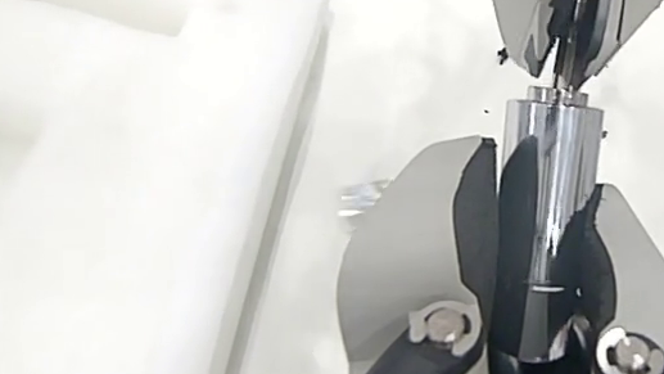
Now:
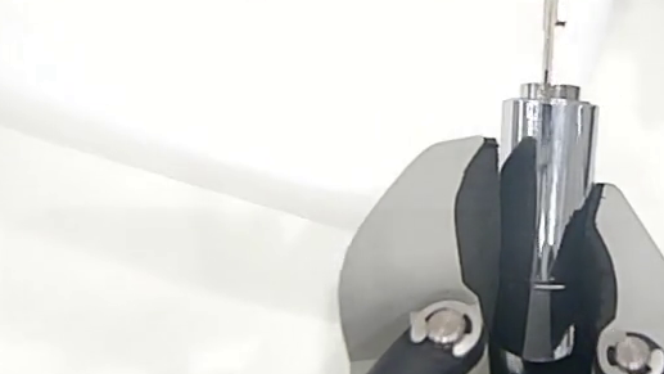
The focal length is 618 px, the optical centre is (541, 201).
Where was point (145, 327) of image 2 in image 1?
out of view
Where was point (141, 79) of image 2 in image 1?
out of view
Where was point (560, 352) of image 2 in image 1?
moved
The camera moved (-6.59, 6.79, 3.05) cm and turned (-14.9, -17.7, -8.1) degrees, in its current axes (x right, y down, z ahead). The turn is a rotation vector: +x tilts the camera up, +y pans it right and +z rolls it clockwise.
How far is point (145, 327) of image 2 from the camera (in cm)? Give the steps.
In image 1: out of view, so can't triangulate
Depth by eye ≈ 16.1 cm
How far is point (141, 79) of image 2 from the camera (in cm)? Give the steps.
In image 1: out of view, so can't triangulate
Depth by eye ≈ 14.1 cm
